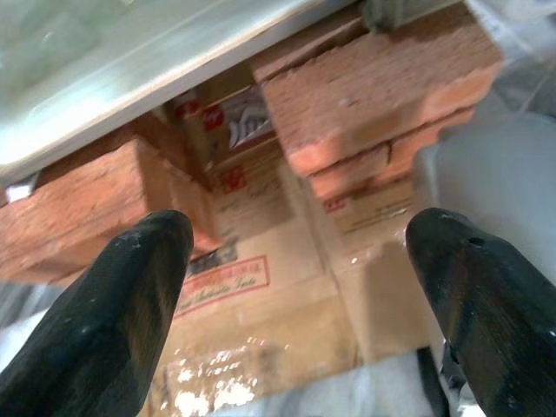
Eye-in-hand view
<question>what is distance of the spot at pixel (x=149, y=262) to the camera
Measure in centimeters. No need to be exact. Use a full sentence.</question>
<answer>The range from the camera to the spot at pixel (x=149, y=262) is 7 cm.</answer>
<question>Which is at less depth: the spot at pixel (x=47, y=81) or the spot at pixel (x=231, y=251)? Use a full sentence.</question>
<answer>Of the spot at pixel (x=47, y=81) and the spot at pixel (x=231, y=251), the lower depth value goes to the spot at pixel (x=47, y=81).</answer>
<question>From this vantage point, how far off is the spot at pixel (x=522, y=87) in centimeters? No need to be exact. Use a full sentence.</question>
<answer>The estimated depth of the spot at pixel (x=522, y=87) from the camera is 46 cm.</answer>
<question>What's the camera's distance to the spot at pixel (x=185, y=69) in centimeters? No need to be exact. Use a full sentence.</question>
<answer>Looking through the camera, the spot at pixel (x=185, y=69) is about 33 cm away.</answer>
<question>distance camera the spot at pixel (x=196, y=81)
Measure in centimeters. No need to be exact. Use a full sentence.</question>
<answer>The camera sees the spot at pixel (x=196, y=81) at a depth of 34 cm.</answer>
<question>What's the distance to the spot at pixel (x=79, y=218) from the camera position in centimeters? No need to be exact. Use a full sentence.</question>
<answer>The spot at pixel (x=79, y=218) has a depth from the camera of 37 cm.</answer>
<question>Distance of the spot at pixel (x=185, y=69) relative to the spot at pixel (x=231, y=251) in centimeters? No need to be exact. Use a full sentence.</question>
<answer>Measured point to point, the spot at pixel (x=231, y=251) and the spot at pixel (x=185, y=69) are 27 cm apart.</answer>
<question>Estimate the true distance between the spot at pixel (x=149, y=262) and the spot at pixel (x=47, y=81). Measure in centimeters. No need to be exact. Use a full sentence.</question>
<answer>In the real scene, the spot at pixel (x=149, y=262) and the spot at pixel (x=47, y=81) are separated by 41 cm, point to point.</answer>
